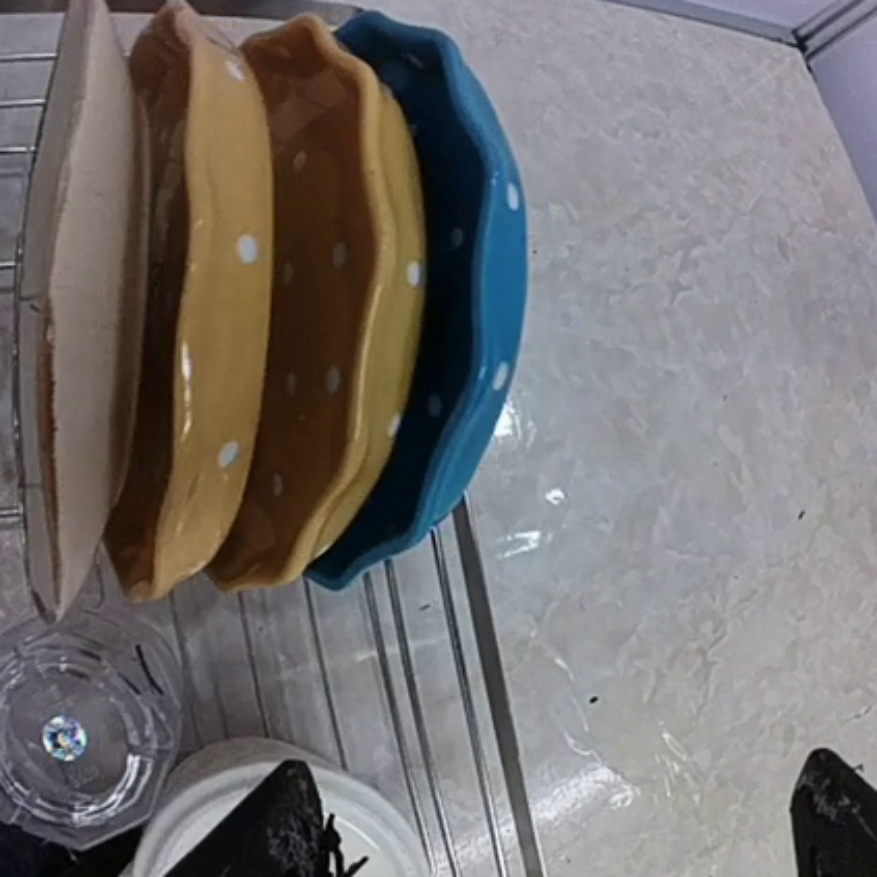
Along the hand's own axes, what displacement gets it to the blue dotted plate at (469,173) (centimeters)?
2.0 to the left / 6.8 up / 12.4 forward
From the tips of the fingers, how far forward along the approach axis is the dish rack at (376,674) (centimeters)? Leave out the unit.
18.3
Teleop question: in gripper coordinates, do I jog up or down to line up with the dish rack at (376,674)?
down
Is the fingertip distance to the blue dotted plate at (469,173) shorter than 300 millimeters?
Yes.
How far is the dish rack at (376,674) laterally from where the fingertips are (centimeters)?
8.1 to the left
